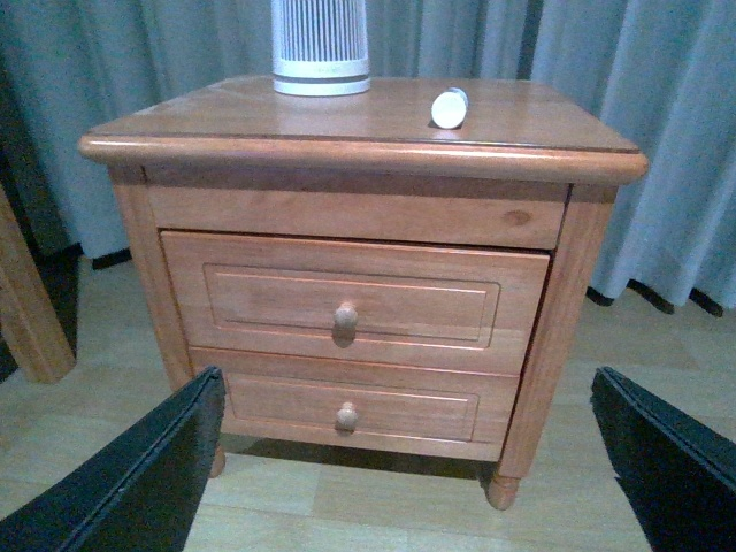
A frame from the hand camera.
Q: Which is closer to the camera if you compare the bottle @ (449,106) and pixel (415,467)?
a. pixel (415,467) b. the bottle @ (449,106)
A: b. the bottle @ (449,106)
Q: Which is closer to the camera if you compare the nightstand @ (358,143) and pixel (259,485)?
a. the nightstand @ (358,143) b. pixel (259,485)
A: a. the nightstand @ (358,143)
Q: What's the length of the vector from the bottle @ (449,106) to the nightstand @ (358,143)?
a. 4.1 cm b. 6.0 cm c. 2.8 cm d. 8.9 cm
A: d. 8.9 cm
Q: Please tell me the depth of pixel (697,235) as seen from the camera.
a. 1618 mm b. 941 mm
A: b. 941 mm
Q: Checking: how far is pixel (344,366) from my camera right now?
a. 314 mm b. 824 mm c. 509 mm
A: c. 509 mm
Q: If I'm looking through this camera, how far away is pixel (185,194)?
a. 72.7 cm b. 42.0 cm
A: b. 42.0 cm
